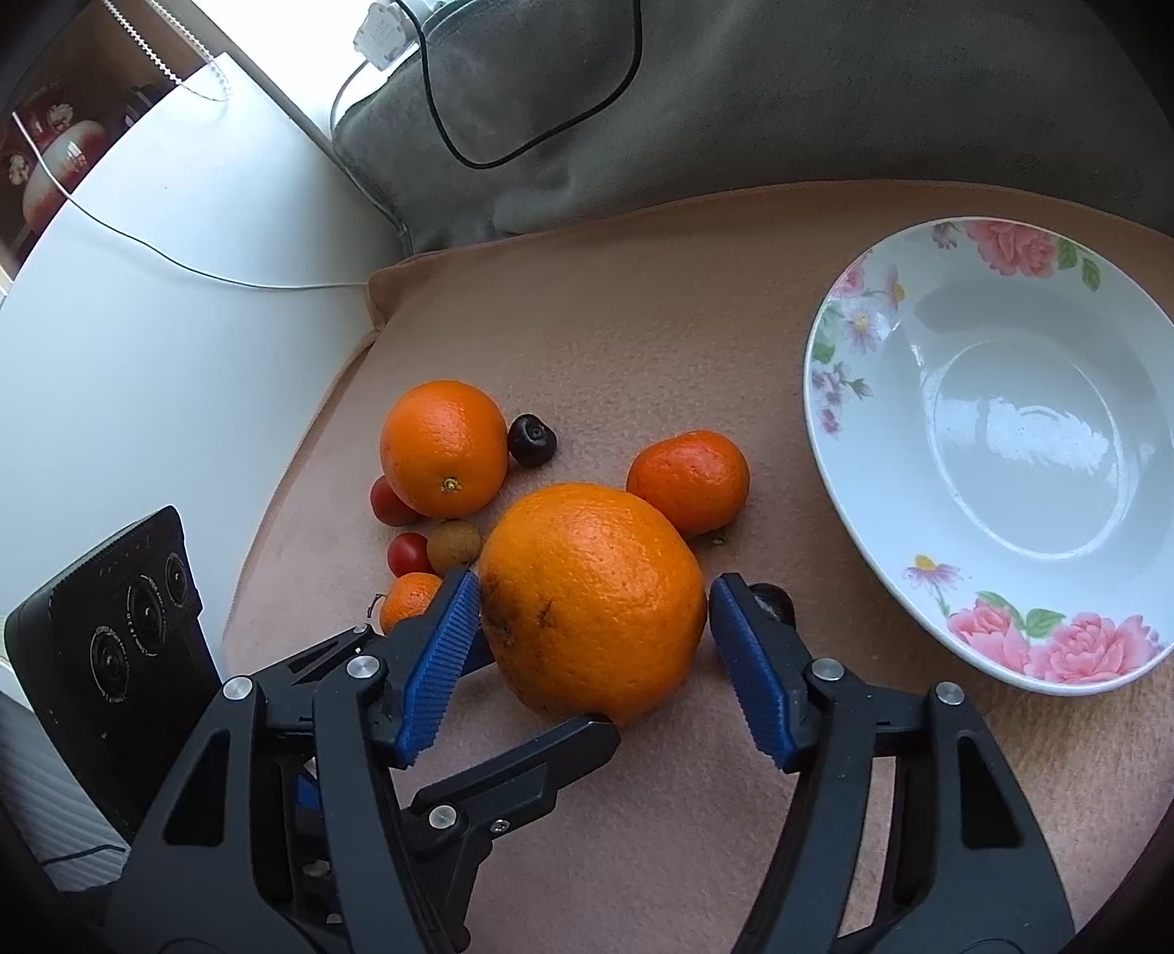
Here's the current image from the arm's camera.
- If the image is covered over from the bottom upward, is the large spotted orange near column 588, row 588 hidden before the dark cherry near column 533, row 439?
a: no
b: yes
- b
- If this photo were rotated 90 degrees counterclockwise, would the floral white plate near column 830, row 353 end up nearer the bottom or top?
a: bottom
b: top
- b
